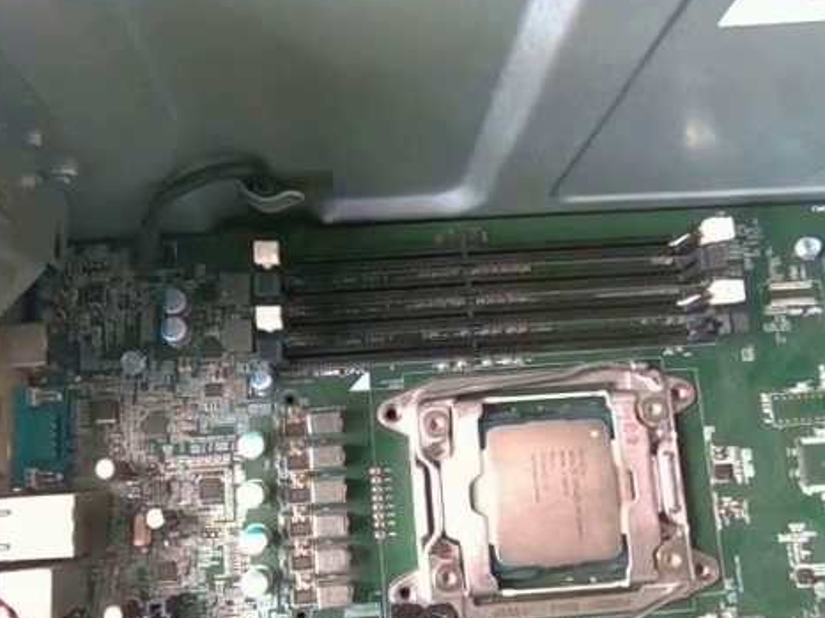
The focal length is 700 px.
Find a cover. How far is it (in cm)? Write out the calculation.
Location: (668, 496)
Edges: (415, 519), (683, 495)
Span in pixels = sqrt((683 - 415)^2 + (519 - 495)^2) = 269 px
True span ≈ 8.4 cm
Distance = focal length * true span / span in pixels = 700 * 8.4 / 269 = 21.9 cm
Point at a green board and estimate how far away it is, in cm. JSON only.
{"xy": [818, 455], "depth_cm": 22.6}
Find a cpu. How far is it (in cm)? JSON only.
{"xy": [562, 489], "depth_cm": 21.4}
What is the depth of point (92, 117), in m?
0.161
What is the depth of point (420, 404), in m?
0.222
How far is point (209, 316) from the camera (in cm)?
22.8
